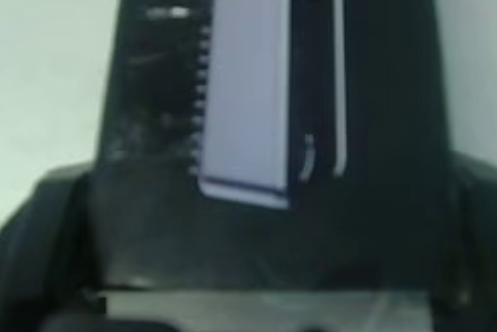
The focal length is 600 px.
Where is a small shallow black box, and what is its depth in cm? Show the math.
Position in the image: (273, 153)
Opposite edges: (117, 32), (436, 32)
Span in pixels = 436 − 117 = 319 px
True span ≈ 5.5 cm
Depth = focal length × true span / span in pixels = 600 × 5.5 / 319 = 10.3 cm
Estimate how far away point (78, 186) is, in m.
0.095
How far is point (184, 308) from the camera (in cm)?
9.0
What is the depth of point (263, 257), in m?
0.088
